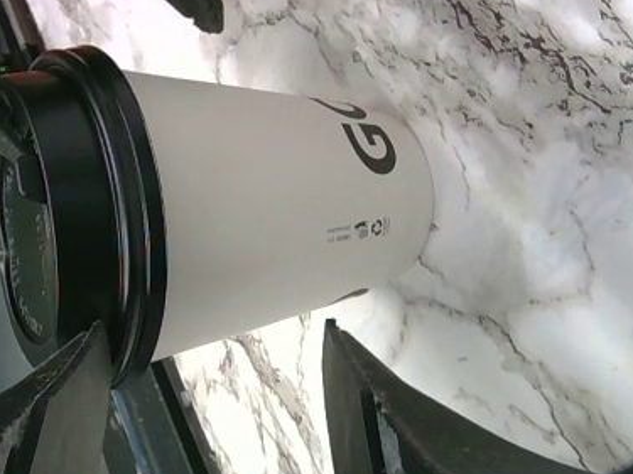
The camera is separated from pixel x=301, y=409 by 283 mm.
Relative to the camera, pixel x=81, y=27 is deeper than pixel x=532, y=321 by 242 mm.
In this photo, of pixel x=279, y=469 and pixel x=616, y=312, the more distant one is pixel x=279, y=469.
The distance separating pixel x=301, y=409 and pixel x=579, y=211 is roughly 151 mm.
